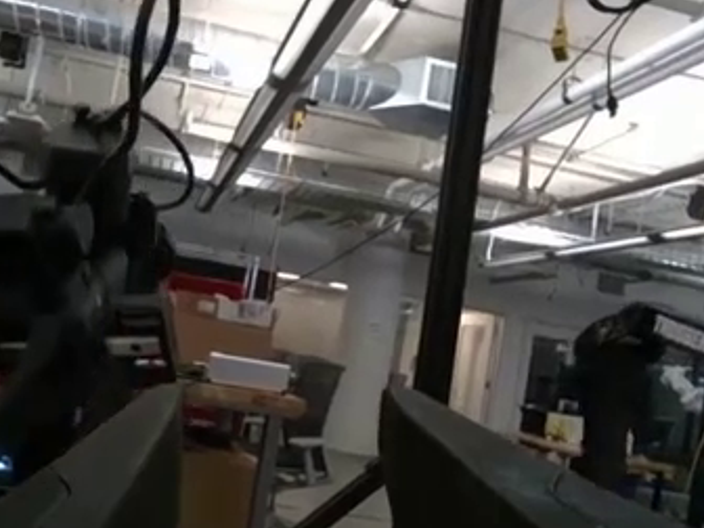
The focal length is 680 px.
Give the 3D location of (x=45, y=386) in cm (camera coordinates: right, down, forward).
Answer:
(-16.5, 6.6, 34.0)

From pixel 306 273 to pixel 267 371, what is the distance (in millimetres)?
2705

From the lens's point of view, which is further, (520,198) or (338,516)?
(520,198)

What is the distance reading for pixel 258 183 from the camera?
17.319 ft

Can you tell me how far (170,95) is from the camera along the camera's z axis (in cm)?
444.7

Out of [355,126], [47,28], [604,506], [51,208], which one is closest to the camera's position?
[604,506]

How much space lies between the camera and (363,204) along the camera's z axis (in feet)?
17.680

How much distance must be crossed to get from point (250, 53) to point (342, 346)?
2.388 m

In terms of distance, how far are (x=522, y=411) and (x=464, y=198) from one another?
4987 mm

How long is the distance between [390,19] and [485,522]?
12.758 feet

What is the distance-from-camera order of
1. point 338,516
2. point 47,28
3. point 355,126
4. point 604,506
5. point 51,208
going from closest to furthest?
point 604,506 < point 51,208 < point 338,516 < point 47,28 < point 355,126

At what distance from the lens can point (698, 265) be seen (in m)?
5.751

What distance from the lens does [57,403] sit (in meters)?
0.351

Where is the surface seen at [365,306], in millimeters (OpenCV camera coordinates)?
(79, 337, 5366)

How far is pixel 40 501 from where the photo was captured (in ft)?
0.200

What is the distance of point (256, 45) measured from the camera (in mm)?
3738

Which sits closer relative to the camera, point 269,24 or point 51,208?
point 51,208

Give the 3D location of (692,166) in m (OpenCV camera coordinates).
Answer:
(1.916, -0.550, 4.329)

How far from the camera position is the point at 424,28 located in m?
3.829

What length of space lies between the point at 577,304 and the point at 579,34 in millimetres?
2908

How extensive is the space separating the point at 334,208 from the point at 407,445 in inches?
211.67

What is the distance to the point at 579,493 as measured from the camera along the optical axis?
74mm

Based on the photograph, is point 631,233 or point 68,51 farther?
point 631,233
